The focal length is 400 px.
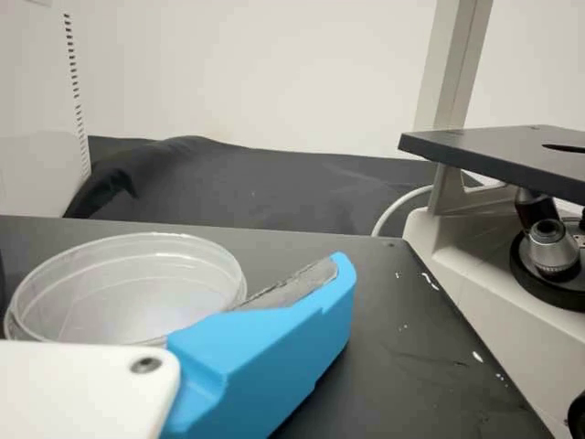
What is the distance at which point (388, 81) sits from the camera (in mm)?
1016

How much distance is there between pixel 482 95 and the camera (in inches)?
38.41

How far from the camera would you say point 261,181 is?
0.764 meters

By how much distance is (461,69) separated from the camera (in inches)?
12.96

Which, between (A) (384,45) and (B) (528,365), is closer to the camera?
(B) (528,365)

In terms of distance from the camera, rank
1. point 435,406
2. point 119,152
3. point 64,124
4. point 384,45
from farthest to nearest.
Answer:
point 384,45 → point 119,152 → point 64,124 → point 435,406

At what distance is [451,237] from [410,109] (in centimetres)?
79.0

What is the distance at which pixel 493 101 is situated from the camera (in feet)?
3.211

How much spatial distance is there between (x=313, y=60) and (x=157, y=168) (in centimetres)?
51.4

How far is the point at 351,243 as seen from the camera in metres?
0.258

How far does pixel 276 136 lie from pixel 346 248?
2.930 feet

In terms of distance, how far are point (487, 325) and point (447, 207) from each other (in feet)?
0.306

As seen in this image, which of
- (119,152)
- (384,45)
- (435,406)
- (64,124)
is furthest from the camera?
(384,45)

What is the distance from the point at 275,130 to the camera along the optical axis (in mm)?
1099

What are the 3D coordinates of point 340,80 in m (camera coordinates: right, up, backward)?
(0.122, 0.357, -1.028)

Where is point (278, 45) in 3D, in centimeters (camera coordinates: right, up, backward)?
(-3.7, 43.7, -100.8)

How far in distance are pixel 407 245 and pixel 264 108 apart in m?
0.887

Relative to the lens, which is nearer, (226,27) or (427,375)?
(427,375)

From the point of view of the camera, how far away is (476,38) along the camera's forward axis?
1.056ft

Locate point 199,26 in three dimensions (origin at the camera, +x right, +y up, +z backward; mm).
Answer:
(-234, 480, -1006)

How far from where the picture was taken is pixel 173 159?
31.20 inches

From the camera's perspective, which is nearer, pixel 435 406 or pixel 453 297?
pixel 435 406

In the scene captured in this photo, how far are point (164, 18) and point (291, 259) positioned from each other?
0.988 m
